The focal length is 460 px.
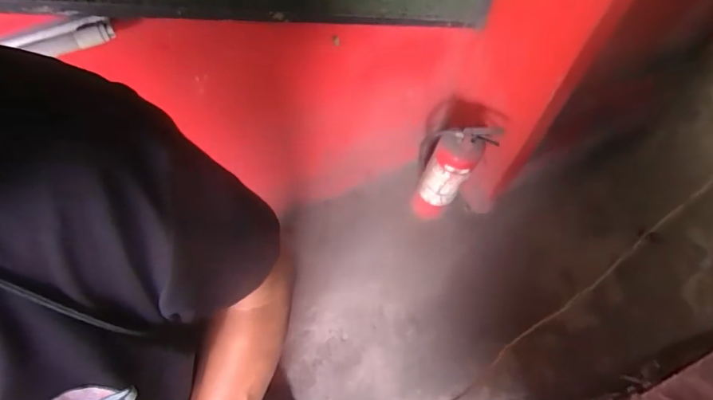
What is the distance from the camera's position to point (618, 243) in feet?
4.83

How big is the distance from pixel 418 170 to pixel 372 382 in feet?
2.27

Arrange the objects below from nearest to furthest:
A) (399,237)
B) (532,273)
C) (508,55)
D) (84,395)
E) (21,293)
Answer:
1. (21,293)
2. (84,395)
3. (508,55)
4. (532,273)
5. (399,237)

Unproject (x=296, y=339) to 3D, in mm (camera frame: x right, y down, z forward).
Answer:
(-190, 439, 1447)

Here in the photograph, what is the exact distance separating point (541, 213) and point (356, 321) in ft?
2.45

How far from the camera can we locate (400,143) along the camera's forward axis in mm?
1470

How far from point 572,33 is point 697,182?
854mm

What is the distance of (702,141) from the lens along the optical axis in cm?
171.0

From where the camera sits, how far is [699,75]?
1.94 m

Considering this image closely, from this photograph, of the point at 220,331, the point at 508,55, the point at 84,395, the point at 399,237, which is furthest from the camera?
the point at 399,237

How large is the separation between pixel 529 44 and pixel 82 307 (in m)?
1.25

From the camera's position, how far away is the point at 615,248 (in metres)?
1.46

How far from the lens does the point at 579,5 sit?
1.11m

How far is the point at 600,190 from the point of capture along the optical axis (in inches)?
64.21

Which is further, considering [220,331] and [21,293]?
[220,331]

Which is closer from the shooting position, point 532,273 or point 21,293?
point 21,293

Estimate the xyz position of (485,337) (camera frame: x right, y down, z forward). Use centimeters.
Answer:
(39.7, 42.4, 141.4)

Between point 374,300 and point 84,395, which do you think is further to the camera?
point 374,300

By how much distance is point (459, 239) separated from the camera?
5.123 ft

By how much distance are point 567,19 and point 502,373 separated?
1.02m

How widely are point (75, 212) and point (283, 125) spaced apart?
1.24m

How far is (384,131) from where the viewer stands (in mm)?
1456

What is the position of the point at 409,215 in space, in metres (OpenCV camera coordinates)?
(0.184, 0.054, 1.592)
